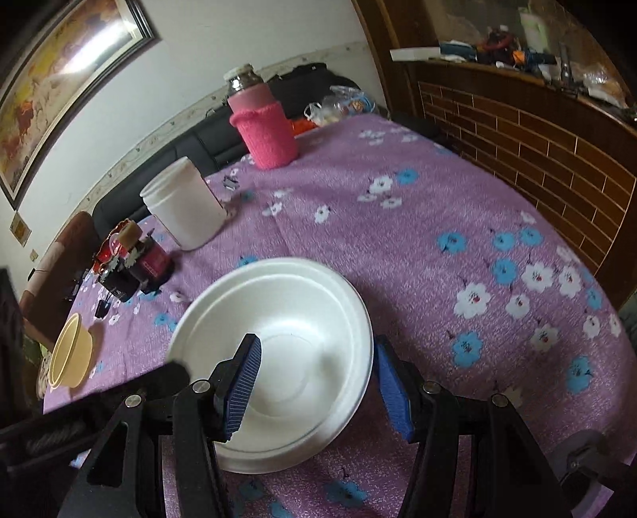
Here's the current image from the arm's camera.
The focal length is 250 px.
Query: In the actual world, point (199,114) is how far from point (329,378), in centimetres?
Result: 161
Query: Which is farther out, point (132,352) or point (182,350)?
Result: point (132,352)
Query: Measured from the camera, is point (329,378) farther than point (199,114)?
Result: No
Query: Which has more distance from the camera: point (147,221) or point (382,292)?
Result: point (147,221)
